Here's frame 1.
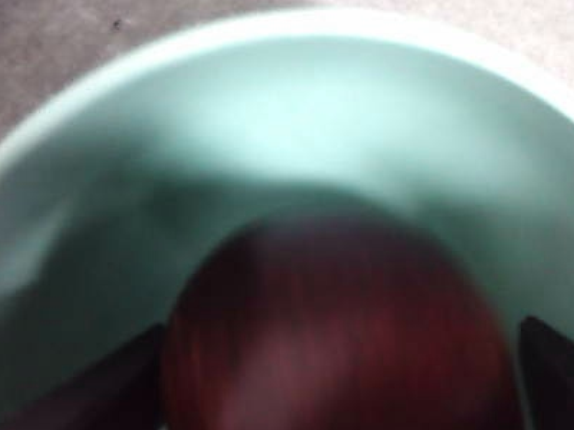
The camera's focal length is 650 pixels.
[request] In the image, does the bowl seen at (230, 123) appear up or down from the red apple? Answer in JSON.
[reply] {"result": "up"}
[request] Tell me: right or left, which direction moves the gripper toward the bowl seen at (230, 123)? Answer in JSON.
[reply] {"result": "left"}
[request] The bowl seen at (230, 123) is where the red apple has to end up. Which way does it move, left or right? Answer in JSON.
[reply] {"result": "left"}
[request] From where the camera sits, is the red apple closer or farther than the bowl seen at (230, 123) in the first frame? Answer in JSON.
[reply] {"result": "closer"}
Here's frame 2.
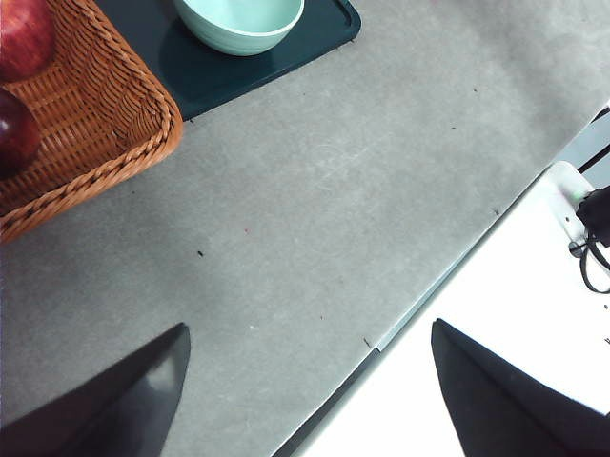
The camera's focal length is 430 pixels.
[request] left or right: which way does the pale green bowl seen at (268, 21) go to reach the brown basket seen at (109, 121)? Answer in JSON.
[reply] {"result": "left"}
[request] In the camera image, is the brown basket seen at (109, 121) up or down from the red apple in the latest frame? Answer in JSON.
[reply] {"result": "down"}
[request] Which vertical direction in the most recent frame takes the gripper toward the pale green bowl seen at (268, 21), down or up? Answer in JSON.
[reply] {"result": "up"}
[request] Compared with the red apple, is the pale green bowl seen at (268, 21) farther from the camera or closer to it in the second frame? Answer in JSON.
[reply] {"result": "farther"}
